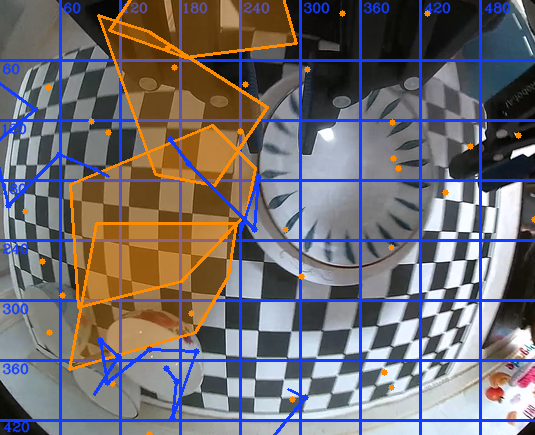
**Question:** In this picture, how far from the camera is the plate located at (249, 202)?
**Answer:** 20 cm

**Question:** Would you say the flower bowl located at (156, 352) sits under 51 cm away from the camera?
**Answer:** yes

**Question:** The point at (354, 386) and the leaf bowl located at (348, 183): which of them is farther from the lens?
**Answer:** the point at (354, 386)

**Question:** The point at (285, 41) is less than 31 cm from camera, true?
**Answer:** yes

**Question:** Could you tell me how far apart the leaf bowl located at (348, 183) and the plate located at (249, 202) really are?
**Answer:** 10 cm

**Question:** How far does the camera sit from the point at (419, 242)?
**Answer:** 25 cm

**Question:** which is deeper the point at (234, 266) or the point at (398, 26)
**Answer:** the point at (234, 266)

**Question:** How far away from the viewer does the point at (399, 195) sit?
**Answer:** 23 cm

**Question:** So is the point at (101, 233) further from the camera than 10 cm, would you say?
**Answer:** yes

